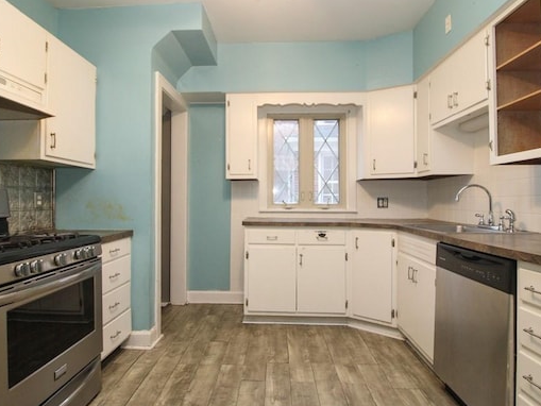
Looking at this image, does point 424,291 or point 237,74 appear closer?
point 424,291

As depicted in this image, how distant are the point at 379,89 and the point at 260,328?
8.14 ft

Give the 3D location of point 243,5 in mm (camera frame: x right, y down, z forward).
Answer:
(-218, -1592, 2661)

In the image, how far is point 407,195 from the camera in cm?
346

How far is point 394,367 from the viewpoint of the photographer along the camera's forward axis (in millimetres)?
2219

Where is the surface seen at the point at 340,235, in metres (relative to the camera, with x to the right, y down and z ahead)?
(0.62, 0.29, 2.92)

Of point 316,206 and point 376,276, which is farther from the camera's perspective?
point 316,206

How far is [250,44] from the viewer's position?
3263mm

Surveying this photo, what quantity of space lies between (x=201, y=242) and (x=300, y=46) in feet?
7.50

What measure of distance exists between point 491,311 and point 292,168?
2.42 meters

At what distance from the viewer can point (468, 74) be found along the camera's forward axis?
7.20 feet

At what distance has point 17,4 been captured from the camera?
7.08 ft

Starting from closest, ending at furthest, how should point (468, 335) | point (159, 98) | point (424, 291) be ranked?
point (468, 335)
point (424, 291)
point (159, 98)

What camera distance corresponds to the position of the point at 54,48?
81.4 inches

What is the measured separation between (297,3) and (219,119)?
4.63 ft

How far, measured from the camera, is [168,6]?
8.42 feet

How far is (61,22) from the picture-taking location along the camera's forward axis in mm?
2569

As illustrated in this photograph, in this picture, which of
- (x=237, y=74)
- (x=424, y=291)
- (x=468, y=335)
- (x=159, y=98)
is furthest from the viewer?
(x=237, y=74)

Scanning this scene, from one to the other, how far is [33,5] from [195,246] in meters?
2.46

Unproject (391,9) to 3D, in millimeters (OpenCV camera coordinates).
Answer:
(995, -1598, 2762)

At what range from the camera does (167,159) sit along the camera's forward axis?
3.56 meters

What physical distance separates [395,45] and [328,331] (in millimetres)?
2717

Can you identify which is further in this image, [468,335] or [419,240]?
[419,240]
